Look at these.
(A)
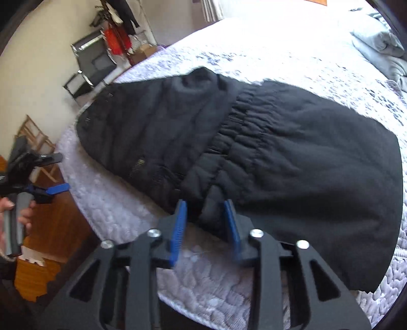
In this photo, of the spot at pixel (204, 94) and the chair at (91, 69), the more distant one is the chair at (91, 69).
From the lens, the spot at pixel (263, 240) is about 6.9 centimeters away.
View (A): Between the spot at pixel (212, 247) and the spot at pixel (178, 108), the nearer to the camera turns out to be the spot at pixel (212, 247).
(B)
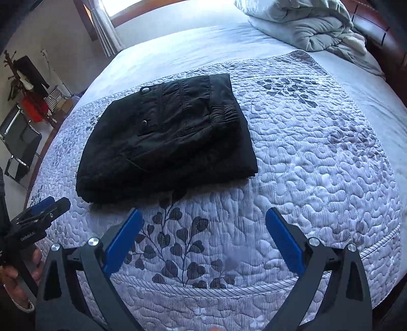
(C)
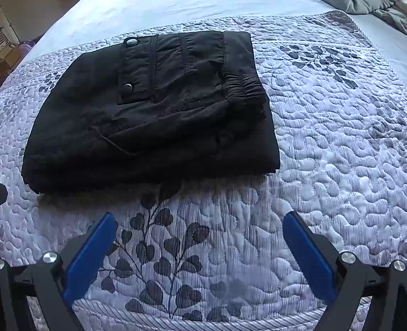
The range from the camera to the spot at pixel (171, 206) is 22.2 centimeters.
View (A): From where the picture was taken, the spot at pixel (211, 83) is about 23.5 centimeters away.
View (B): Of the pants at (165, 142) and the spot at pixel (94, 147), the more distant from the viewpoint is the spot at pixel (94, 147).
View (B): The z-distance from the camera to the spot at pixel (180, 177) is 21.8 centimeters.
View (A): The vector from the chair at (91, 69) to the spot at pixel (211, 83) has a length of 178.8 centimeters.
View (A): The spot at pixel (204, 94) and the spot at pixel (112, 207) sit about 23.3 centimeters from each other.
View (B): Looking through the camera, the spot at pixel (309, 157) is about 22.6 centimeters away.
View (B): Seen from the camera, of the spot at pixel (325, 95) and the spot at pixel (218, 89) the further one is the spot at pixel (325, 95).
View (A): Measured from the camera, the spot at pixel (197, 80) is 24.5 centimeters away.
